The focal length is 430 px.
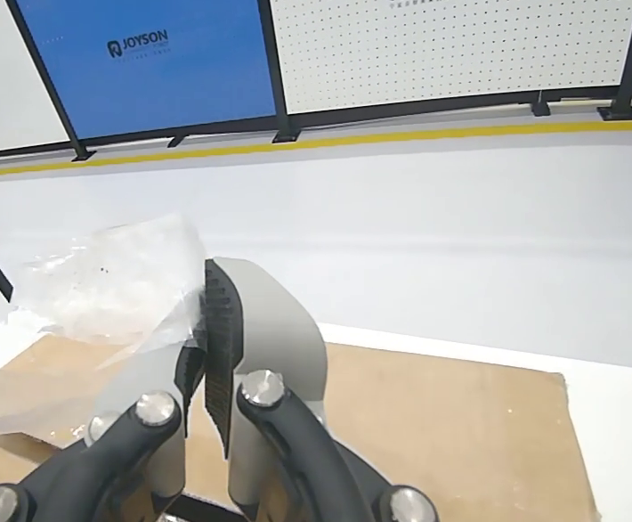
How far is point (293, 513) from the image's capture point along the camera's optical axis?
0.250 feet

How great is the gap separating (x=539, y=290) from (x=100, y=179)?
203.1 centimetres

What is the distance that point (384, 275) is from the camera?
1415mm

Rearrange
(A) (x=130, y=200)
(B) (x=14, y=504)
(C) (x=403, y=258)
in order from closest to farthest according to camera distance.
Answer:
(B) (x=14, y=504) < (C) (x=403, y=258) < (A) (x=130, y=200)

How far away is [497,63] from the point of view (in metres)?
2.014

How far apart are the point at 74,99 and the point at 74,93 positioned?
0.134 feet

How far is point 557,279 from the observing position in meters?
1.354

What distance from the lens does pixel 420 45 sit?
1977mm

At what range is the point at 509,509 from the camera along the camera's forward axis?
7.24 inches

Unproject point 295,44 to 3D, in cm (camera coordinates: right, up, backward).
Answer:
(-9.1, 97.2, -197.1)

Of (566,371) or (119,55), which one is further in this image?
(119,55)

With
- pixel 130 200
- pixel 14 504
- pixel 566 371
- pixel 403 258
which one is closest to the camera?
pixel 14 504

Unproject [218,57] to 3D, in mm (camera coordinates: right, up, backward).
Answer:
(-456, 950, -1978)

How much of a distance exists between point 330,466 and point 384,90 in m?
2.202

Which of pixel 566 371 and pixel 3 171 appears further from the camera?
pixel 3 171

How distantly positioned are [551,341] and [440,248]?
429 millimetres

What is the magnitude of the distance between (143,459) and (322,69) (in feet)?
7.124

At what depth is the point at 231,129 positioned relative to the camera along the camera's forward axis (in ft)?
7.307

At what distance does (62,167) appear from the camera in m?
2.369

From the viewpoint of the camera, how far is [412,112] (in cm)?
218.3

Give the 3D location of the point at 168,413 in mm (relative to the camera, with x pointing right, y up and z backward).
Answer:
(-28, -30, -78)

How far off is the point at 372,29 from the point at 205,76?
0.793 meters

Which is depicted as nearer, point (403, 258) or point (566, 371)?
point (566, 371)
